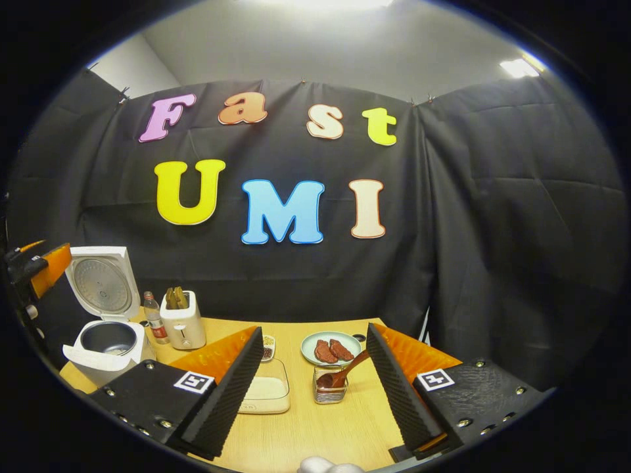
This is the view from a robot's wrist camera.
Question: What is the depth value of the spot at pixel (x=259, y=218)? Give it in mm. A rough figure will do. Don't use digits.
Answer: eight hundred forty-one millimetres

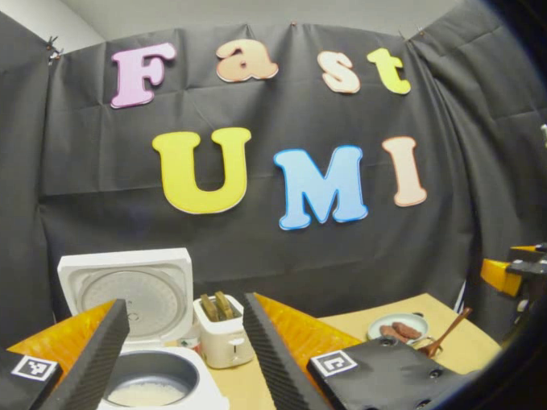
Question: What is the depth value of the spot at pixel (x=163, y=319)? Give it in mm. A rough figure will do. Don't use digits.
Answer: four hundred sixty-eight millimetres

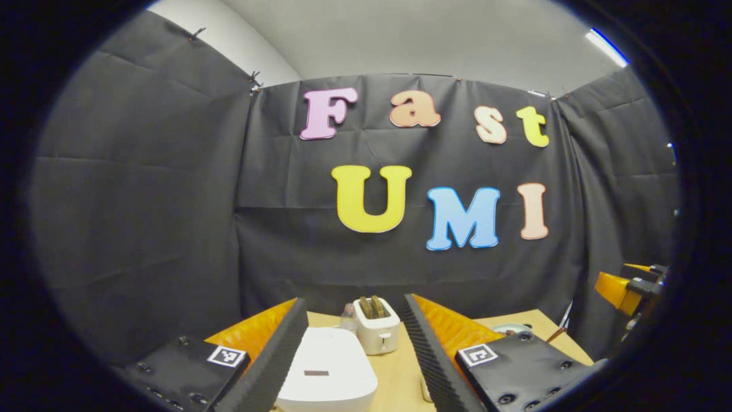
Question: What is the depth value of the plate near (x=510, y=327)? Give it in mm. A rough figure will do. Don't use digits.
Answer: six hundred thirty-eight millimetres

